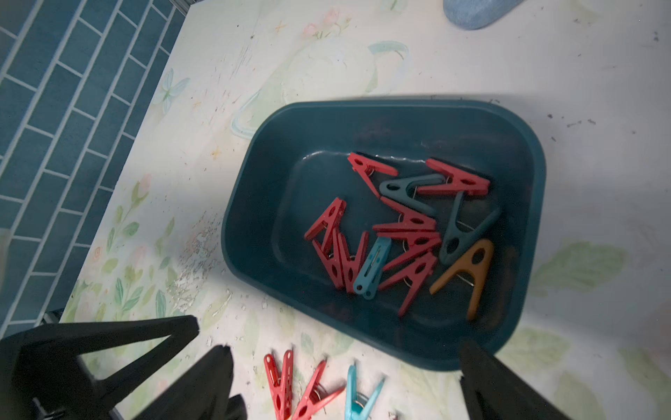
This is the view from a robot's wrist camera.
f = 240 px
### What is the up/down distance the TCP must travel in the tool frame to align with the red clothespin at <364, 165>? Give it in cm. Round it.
Up 2 centimetres

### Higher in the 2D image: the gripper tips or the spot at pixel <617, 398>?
The gripper tips

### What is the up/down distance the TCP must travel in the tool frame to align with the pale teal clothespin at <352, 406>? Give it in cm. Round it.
Down 14 centimetres

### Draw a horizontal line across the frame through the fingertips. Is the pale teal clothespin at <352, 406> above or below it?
Below

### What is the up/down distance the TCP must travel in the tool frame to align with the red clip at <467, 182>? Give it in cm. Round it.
Up 2 centimetres

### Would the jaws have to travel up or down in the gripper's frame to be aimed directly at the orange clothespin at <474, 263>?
Down

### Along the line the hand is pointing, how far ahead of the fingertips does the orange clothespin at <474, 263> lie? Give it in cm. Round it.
9 centimetres

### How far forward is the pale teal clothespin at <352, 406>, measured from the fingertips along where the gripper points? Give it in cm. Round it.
5 centimetres

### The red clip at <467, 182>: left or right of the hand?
Right

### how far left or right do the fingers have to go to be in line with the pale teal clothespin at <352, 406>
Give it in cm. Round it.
Right 1 centimetre

